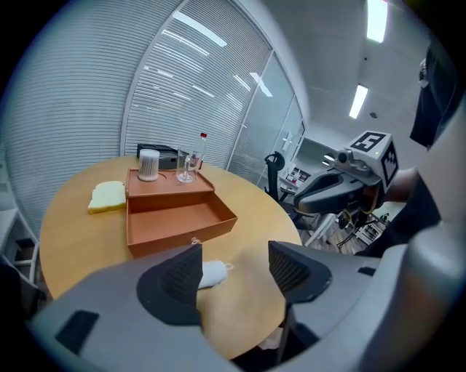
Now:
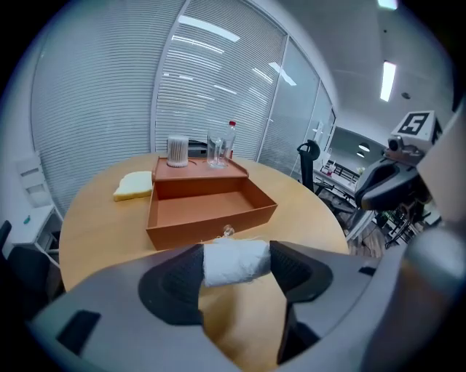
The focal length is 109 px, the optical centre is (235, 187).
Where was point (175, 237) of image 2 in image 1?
[152, 252]
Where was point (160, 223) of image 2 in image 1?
[135, 237]
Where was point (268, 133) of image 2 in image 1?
[240, 139]
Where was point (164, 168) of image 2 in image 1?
[136, 183]
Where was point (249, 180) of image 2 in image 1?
[215, 194]
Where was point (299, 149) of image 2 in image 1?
[267, 159]
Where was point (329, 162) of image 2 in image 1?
[295, 170]
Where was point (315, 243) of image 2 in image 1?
hidden
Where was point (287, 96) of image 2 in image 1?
[262, 105]
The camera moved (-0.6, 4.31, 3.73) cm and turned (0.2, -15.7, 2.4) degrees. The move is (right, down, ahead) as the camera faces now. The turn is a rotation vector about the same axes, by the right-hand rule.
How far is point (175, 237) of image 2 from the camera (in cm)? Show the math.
In image 1: (152, 252)
Lens distortion: too large to triangulate
Depth by eye ≈ 13.7 cm
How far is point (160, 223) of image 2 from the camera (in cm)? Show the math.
In image 1: (135, 237)
Lens distortion: too large to triangulate
Depth by eye ≈ 17.5 cm
